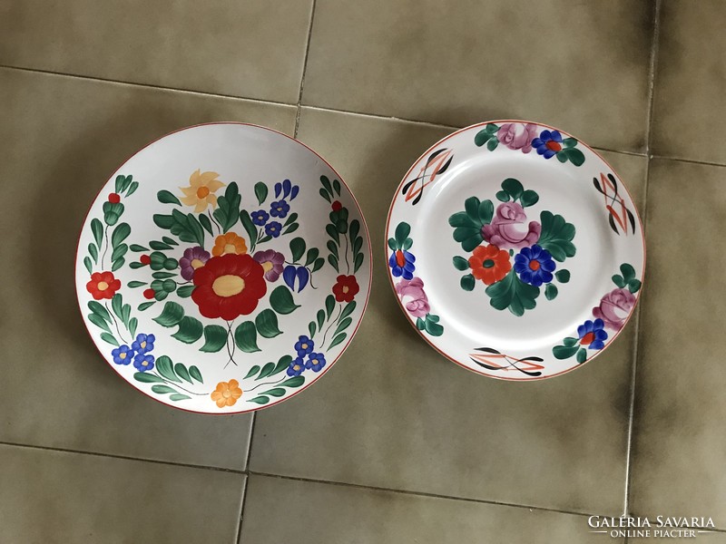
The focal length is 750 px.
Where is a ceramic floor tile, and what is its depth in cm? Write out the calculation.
Position in the image: (438, 397)
Edge pixels: (299, 128), (615, 514)
Size in pixels = sqrt((615 - 299)**2 + (514 - 128)**2) = 499 px
Actual size ~ 41.2 cm
Depth = focal length * actual size / size in pixels = 750 * 41.2 / 499 = 61.9 cm
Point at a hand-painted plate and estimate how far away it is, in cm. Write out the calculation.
Position in the image: (222, 267)
Edge pixels: (89, 330), (356, 205)
Size in pixels = sqrt((356 - 89)**2 + (330 - 205)**2) = 295 px
Actual size ~ 23.3 cm
Depth = focal length * actual size / size in pixels = 750 * 23.3 / 295 = 59.2 cm
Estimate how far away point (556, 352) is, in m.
0.60
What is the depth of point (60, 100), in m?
0.63
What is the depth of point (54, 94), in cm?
63.1
